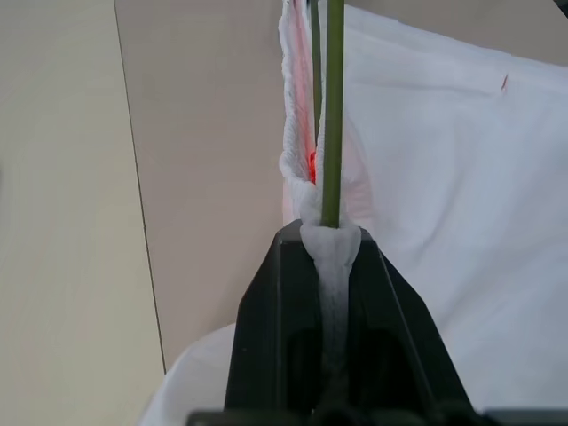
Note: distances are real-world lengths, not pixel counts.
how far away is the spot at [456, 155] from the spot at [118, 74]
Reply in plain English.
Measured in 3D, the distance from the spot at [118, 74] to the spot at [456, 155] is 35.1 cm.
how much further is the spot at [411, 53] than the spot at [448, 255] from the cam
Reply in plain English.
From the camera, the spot at [411, 53] is more distant than the spot at [448, 255] by 4.6 cm.
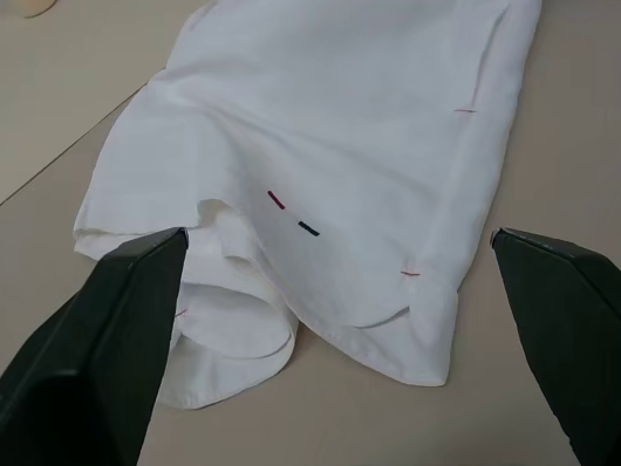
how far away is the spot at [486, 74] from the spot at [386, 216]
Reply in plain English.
Measured in 3D, the distance from the spot at [386, 216] to the spot at [486, 74] is 11.4 cm.
